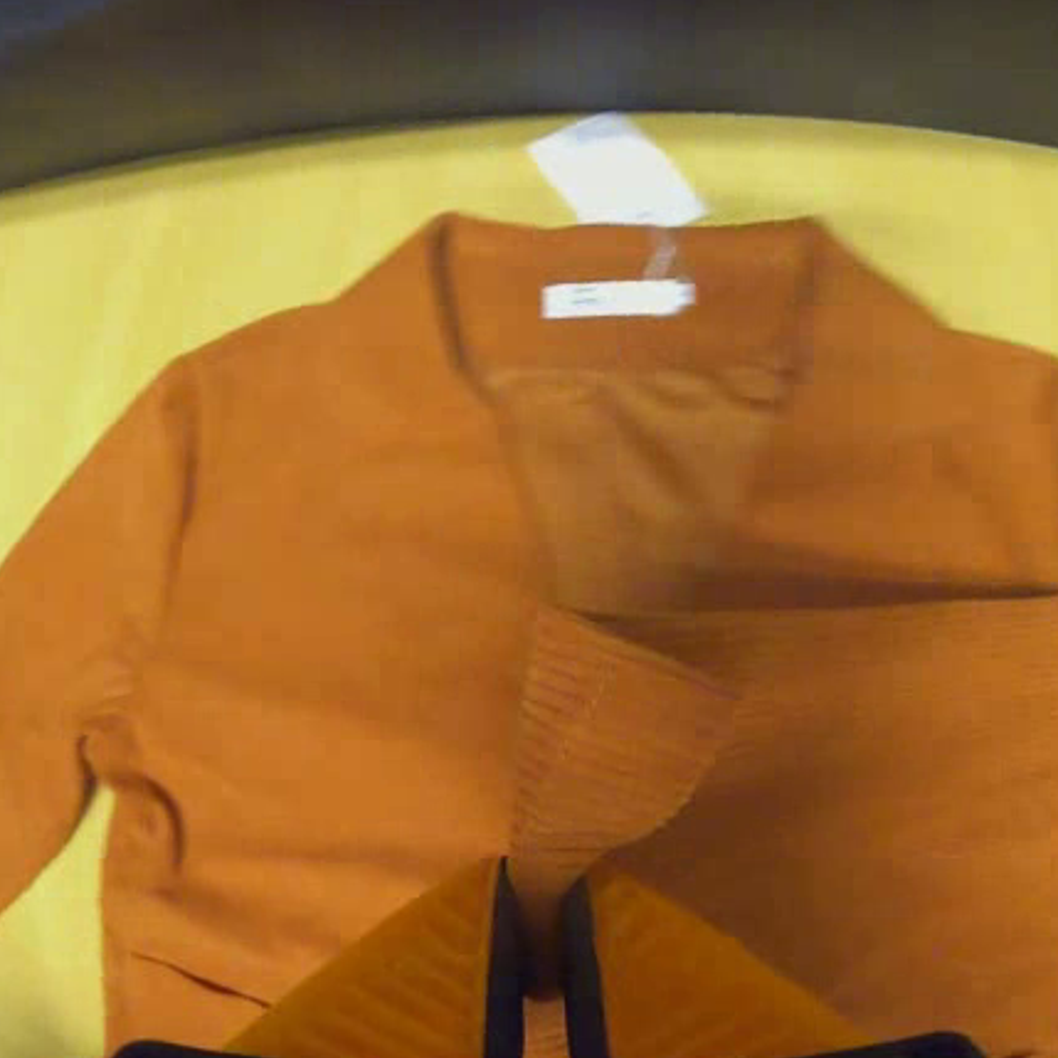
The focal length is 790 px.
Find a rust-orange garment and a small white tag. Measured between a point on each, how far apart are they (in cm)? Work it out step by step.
Rust-orange garment: pixel (741, 598), depth ≈ 26.6 cm
Small white tag: pixel (598, 294), depth ≈ 31.7 cm
Difference in the image plane ≈ 14.3 cm
Depth difference = 31.7 - 26.6 = 5.1 cm
Total distance = sqrt(difference in the image plane^2 + depth difference^2) = sqrt(14.3^2 + 5.1^2) = 15.2 cm
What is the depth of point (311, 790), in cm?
27.1
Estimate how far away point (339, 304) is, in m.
0.325
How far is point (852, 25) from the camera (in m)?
0.230
